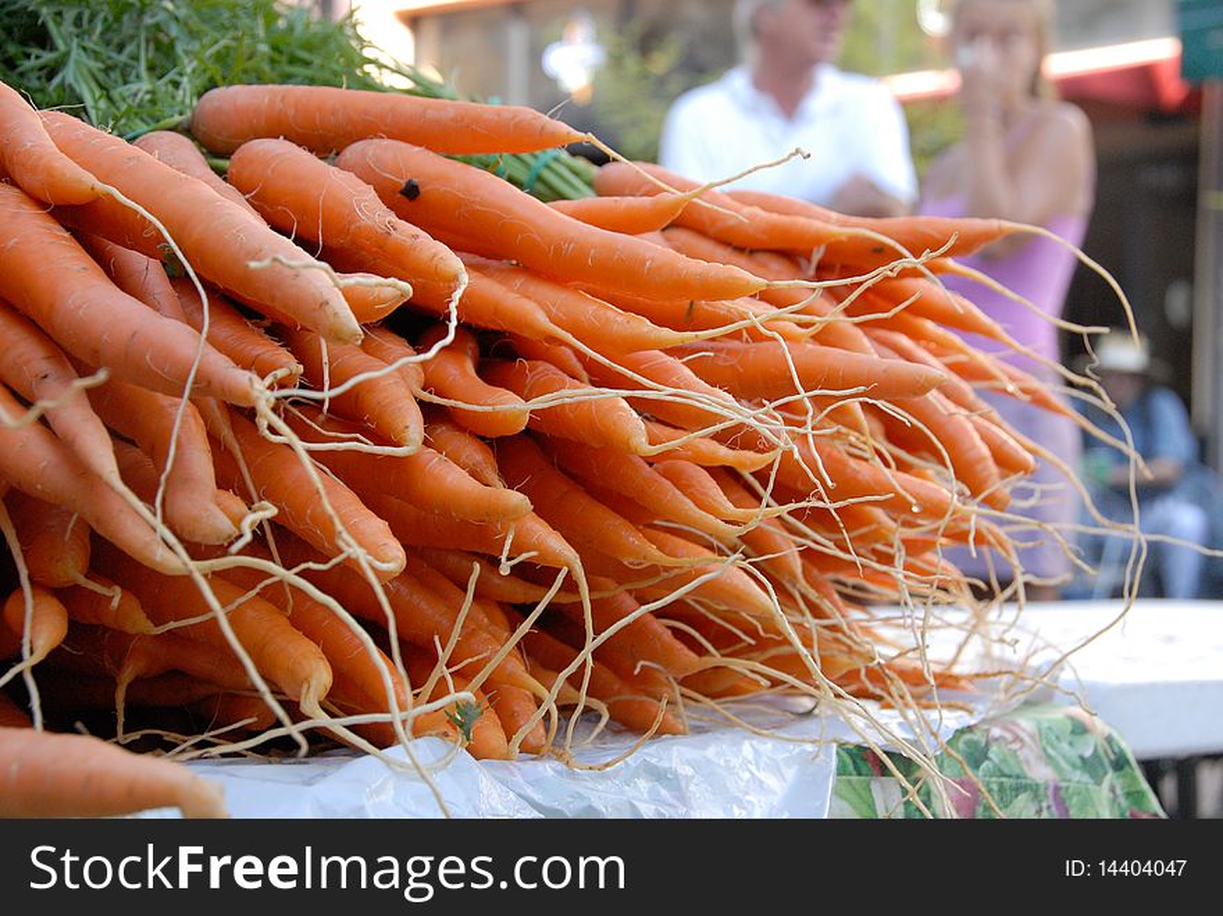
Need depth of pixel <506, 683> from the camera.
About 2.07m.
Is the distance from the camera to pixel <562, 462> greater than the distance to the white collared shirt? True or false?
False.
What's the depth of pixel <1008, 29> in this frame?
About 3.86m.
In this picture, how far from the camera is pixel <562, 271>?
About 2.12m.
